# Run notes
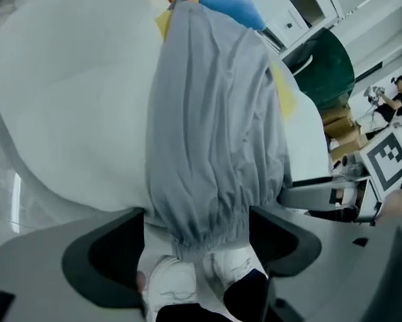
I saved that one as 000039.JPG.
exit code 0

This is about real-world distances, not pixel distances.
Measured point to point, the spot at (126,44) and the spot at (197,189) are 6.5 inches apart.
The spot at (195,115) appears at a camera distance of 4.3 inches.
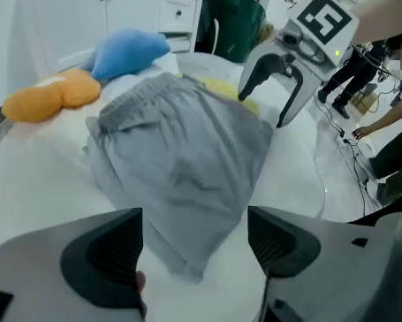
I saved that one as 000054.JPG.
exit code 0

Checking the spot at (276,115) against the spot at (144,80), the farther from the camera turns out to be the spot at (276,115).
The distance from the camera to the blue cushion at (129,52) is 11.7 inches.
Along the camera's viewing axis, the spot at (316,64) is 4.7 inches out.
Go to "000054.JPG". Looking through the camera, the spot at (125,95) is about 7.5 inches away.
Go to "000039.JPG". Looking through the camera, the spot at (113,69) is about 3.7 inches away.
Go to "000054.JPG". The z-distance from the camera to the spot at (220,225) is 6.2 inches.
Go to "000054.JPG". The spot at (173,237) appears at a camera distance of 5.5 inches.
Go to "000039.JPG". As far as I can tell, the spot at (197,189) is 4.2 inches from the camera.
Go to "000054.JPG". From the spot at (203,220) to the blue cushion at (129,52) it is 18.8 inches.
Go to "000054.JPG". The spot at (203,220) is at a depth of 6.1 inches.
